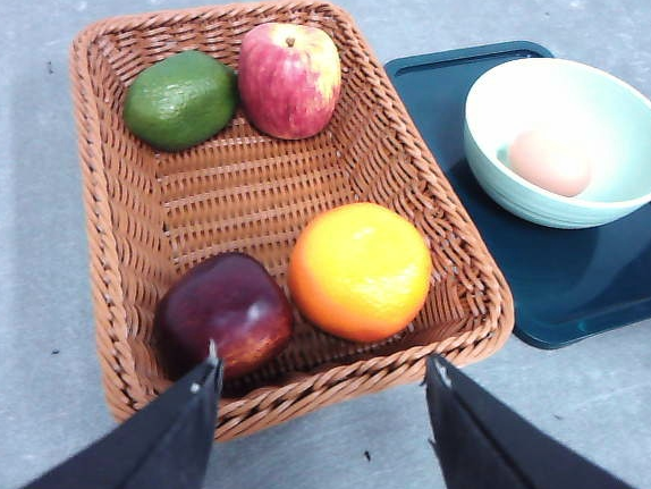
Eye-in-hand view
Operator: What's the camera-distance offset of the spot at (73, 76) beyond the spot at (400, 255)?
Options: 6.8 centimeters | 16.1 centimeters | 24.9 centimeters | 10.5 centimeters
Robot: 6.8 centimeters
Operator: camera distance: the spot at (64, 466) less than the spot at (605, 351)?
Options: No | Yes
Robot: Yes
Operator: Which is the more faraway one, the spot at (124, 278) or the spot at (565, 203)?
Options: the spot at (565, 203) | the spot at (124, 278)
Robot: the spot at (565, 203)
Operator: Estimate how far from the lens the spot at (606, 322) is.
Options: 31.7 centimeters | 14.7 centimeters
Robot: 31.7 centimeters
